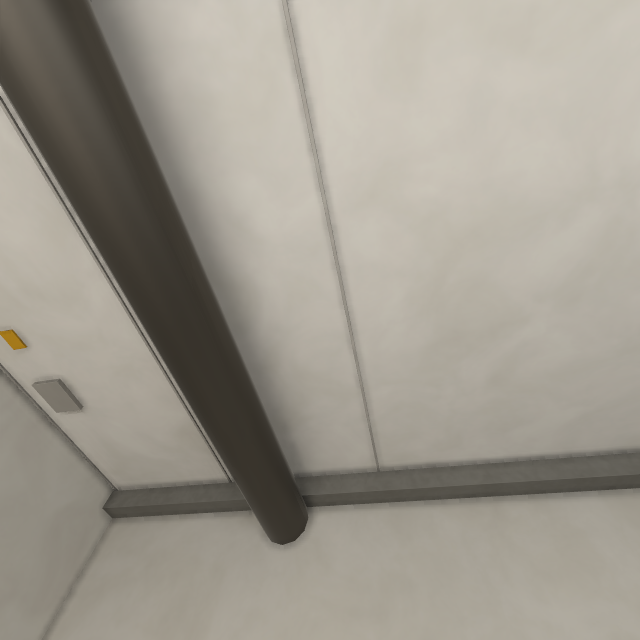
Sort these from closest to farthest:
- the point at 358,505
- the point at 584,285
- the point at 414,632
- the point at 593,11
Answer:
the point at 593,11 → the point at 584,285 → the point at 414,632 → the point at 358,505

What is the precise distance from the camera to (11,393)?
5.250ft

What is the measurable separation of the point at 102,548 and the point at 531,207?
9.028ft

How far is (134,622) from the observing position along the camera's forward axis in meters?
1.547

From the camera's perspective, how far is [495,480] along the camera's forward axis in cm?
162.8

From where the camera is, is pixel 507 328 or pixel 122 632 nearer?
pixel 507 328

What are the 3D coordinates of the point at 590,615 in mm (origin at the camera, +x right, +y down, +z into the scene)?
(1051, 1148, 1244)

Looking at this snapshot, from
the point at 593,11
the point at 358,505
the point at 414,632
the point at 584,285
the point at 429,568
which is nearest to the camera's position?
the point at 593,11

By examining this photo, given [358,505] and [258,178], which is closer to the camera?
[258,178]

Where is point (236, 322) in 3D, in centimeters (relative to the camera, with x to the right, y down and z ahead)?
(-35.0, 1.0, 134.3)

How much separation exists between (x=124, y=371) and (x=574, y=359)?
2.009 meters

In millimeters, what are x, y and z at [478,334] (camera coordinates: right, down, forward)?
(645, 59, 1302)

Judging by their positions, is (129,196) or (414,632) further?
(414,632)

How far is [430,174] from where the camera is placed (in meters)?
1.005

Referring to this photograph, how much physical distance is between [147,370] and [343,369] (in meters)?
0.927

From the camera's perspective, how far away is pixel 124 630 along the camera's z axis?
1528mm

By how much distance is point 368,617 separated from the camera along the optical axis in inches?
54.30

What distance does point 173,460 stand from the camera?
6.178 feet

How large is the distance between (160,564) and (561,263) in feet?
7.832

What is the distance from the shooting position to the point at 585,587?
131.4 cm

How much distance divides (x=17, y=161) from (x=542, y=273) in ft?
6.031

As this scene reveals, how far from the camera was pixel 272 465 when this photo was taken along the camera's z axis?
1.438 m

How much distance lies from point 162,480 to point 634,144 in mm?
2654
